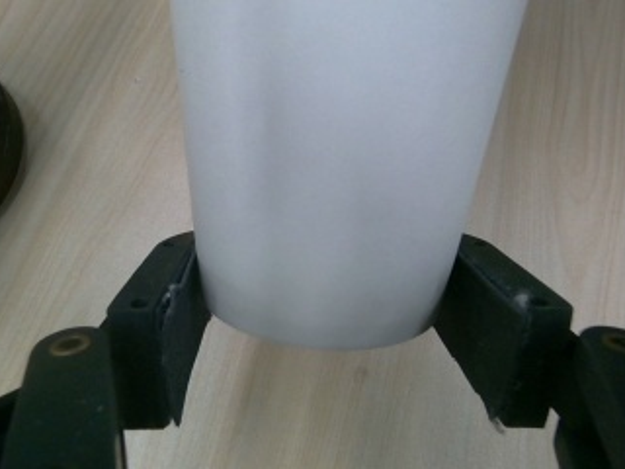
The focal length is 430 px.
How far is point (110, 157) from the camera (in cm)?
18.3
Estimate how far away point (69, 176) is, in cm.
17.9
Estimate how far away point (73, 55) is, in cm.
19.9
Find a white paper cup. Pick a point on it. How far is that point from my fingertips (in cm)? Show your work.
Where the fingertips would meet: pixel (315, 262), depth ≈ 11.4 cm
White paper cup: pixel (340, 92), depth ≈ 5.3 cm
Forward = object depth − fingertip depth = 5.3 − 11.4 = -6.1 cm
Right of the fingertips ≈ -0.2 cm
Down from the fingertips ≈ -2.5 cm
Straight-line distance = √(forward² + right² + down²) = √((-6.1)² + (-0.2)² + (-2.5)²) = 6.6 cm
